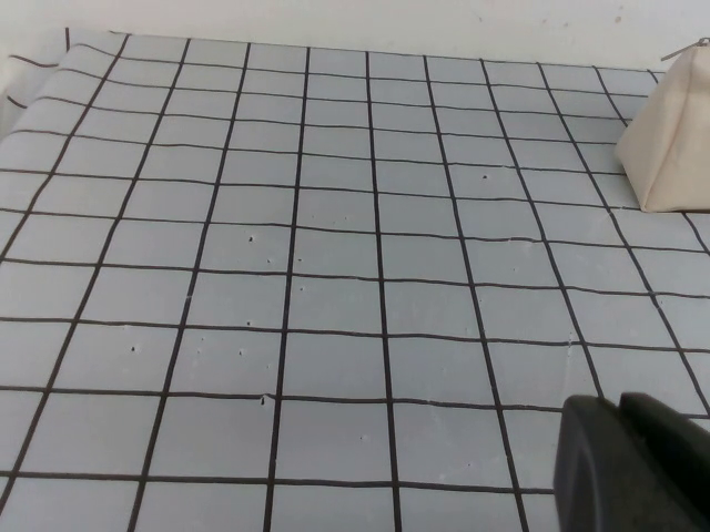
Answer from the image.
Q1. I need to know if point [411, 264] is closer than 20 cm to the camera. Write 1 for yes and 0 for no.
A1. 0

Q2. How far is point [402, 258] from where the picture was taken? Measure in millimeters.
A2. Roughly 375 mm.

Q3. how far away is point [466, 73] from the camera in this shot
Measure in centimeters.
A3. About 56.5 cm from the camera.

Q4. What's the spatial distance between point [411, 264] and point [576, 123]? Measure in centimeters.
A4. The distance is about 22.4 cm.

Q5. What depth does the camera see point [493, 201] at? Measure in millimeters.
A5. Roughly 425 mm from the viewpoint.

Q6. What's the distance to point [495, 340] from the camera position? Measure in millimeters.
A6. Maybe 333 mm.

